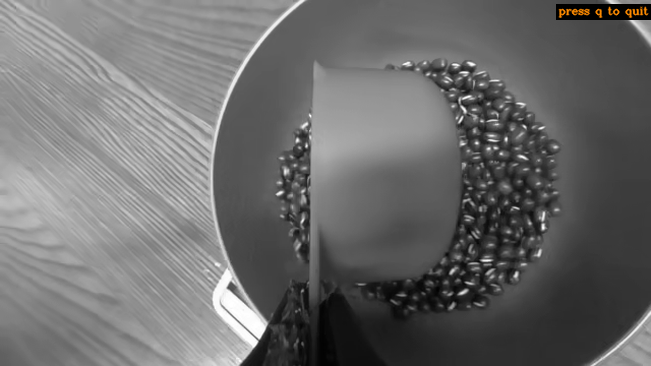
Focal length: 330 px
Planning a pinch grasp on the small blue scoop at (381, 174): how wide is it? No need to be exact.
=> 5 centimetres
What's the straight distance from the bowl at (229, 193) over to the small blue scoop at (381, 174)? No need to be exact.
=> 8 centimetres
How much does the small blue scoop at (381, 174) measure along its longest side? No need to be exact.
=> 7 centimetres
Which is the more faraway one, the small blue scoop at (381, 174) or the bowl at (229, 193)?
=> the bowl
